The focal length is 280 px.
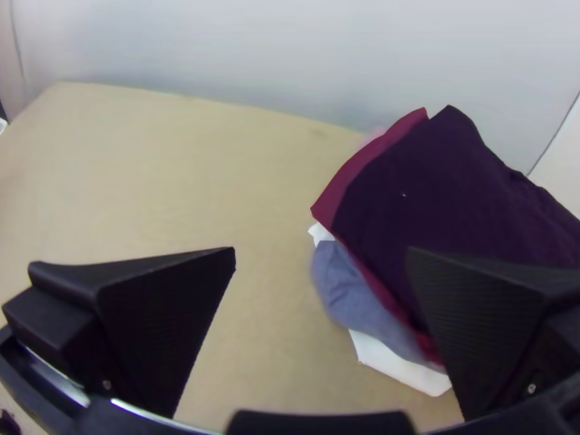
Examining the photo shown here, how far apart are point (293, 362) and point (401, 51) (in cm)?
53.2

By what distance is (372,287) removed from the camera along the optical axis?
0.253 m

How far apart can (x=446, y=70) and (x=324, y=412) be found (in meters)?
0.593

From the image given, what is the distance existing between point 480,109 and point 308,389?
1.996 feet

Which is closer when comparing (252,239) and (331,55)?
(252,239)

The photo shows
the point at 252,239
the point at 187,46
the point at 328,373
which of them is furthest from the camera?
the point at 187,46

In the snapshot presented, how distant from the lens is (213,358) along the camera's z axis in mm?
263

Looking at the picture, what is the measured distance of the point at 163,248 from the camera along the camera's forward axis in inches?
13.17

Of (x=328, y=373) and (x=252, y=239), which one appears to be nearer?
(x=328, y=373)

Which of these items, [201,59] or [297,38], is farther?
[201,59]

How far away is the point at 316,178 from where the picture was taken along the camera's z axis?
429 mm

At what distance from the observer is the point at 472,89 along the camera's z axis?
0.435 meters

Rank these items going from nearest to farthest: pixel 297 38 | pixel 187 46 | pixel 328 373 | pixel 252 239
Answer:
1. pixel 328 373
2. pixel 252 239
3. pixel 297 38
4. pixel 187 46

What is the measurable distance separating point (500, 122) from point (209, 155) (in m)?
0.621

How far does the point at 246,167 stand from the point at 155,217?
16.4 cm

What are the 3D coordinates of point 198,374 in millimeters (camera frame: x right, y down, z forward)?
(-101, 168, 250)

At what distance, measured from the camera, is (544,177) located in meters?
0.531

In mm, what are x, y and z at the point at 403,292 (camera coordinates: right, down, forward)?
(84, 59, 191)

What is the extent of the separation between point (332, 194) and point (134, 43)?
2.032ft

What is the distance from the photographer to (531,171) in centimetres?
53.9

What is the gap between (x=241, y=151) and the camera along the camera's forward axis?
1.481 feet

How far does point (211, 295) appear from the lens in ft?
0.296

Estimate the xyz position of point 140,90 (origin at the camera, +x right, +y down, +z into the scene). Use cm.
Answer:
(-37.6, -29.2, 55.2)
